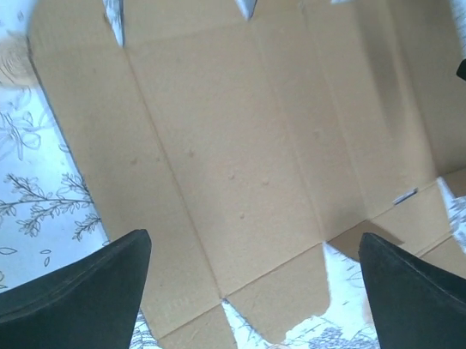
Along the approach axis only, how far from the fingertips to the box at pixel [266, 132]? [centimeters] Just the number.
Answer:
12.3
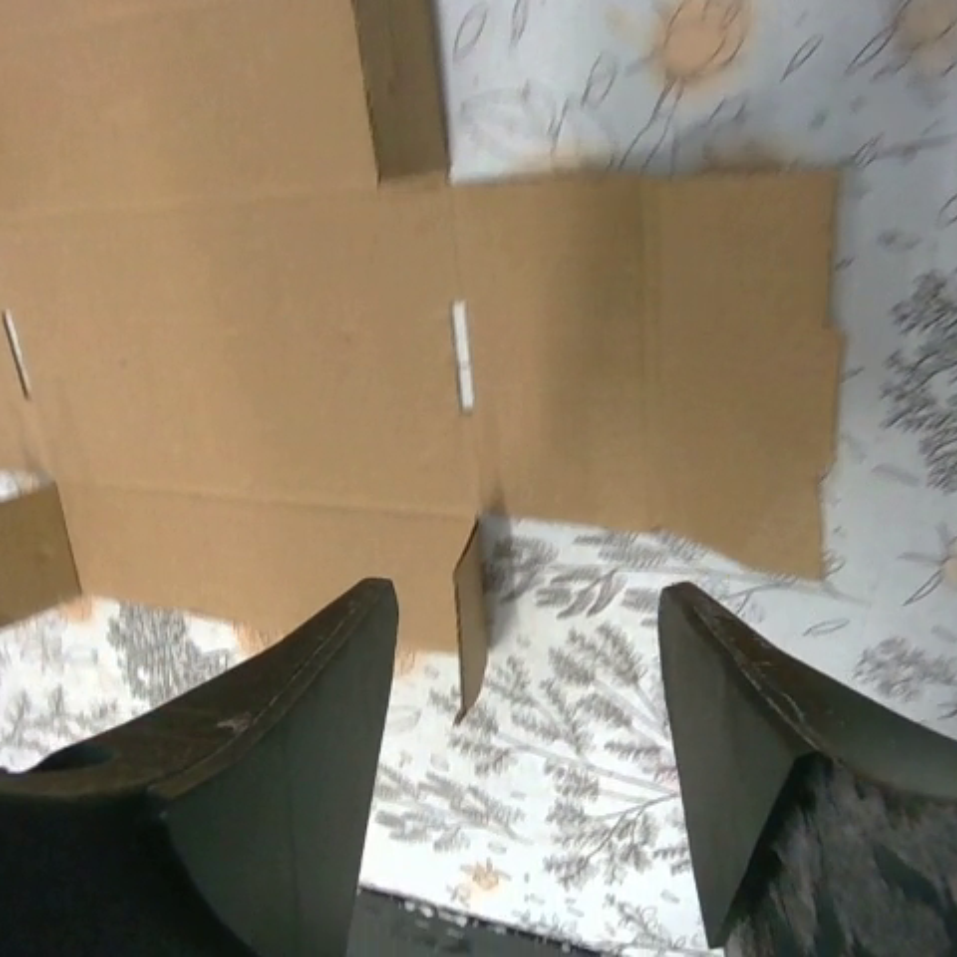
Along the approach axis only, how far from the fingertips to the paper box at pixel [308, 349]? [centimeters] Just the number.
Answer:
11.3
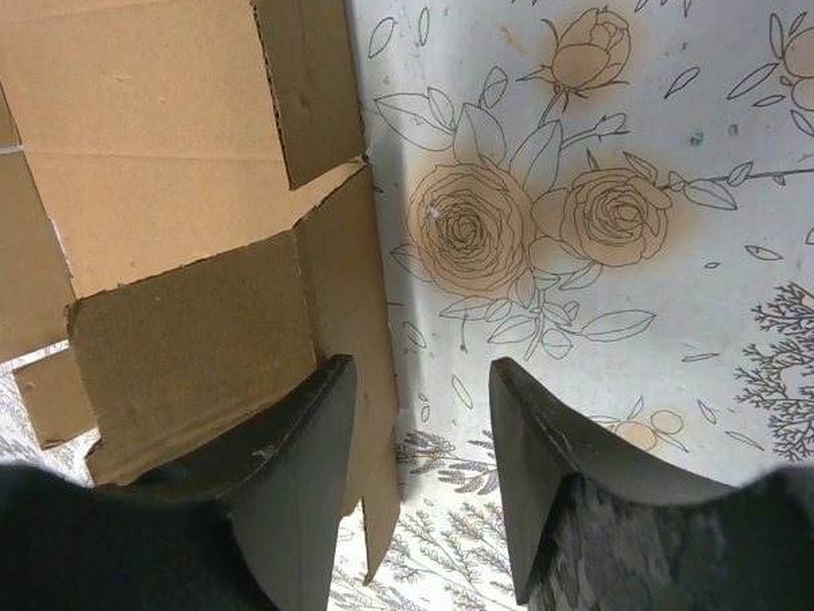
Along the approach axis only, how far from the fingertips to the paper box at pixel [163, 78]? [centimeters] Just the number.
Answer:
10.2
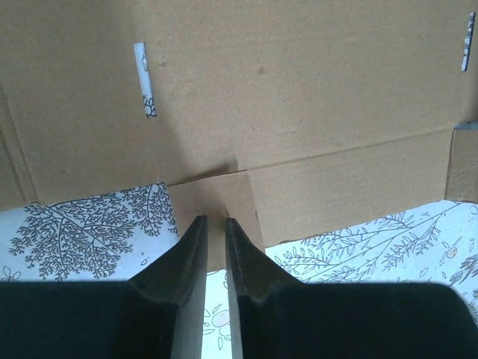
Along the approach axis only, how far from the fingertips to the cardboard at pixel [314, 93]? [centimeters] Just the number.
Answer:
5.4
